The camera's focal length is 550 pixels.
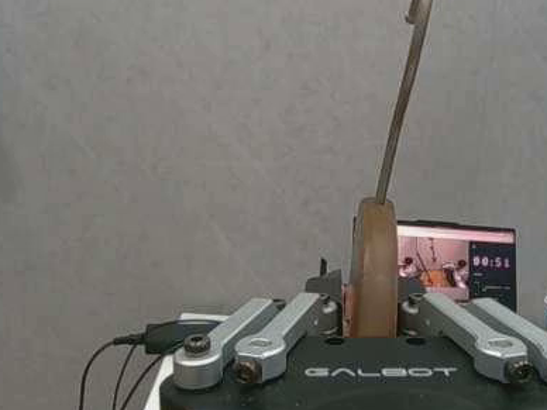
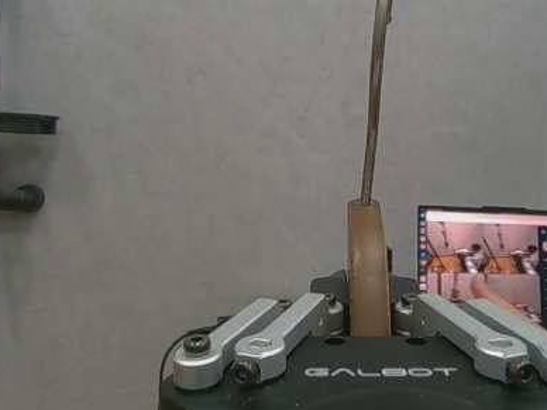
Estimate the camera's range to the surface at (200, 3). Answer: approx. 117.0 centimetres
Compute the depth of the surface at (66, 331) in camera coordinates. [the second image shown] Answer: approx. 129.1 centimetres
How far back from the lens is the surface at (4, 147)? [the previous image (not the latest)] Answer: approx. 119.0 centimetres
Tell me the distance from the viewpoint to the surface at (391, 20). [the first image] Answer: approx. 117.1 centimetres
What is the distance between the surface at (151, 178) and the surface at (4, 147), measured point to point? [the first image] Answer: approx. 29.8 centimetres
